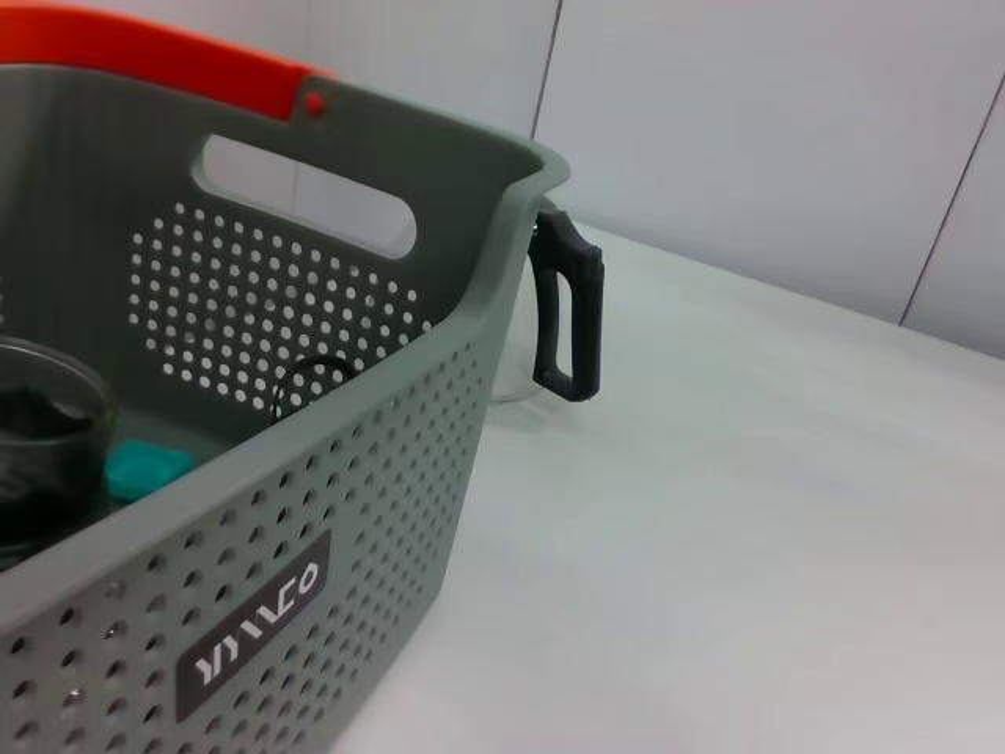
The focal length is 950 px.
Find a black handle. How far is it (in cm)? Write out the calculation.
Location: (559, 252)
Edges: (564, 212), (572, 400)
Size in pixels = √((572 − 564)² + (400 − 212)²) = 188 px
True size ≈ 11.1 cm
Depth = focal length × true size / size in pixels = 950 × 11.1 / 188 = 56.1 cm
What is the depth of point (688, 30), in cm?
87.9
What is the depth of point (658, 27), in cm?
88.8
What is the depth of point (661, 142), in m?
0.93
